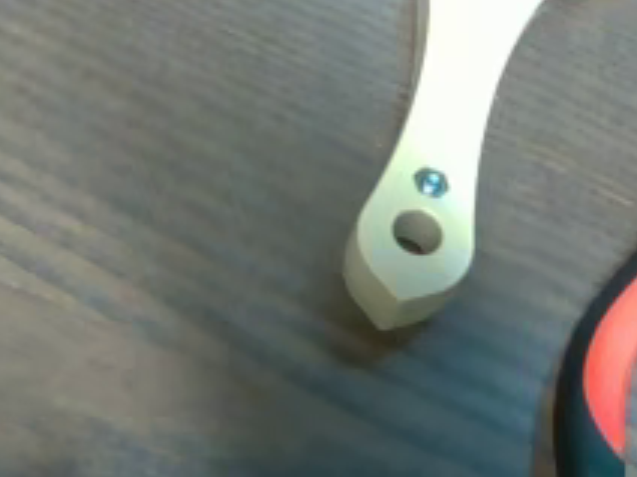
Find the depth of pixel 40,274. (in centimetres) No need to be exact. ~20 cm
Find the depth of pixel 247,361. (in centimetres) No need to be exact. ~20 cm
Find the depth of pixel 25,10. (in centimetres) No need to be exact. ~23 cm
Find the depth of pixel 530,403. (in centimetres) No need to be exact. ~20 cm
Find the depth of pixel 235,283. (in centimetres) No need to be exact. ~20 cm
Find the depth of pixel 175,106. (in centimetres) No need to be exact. ~22 cm
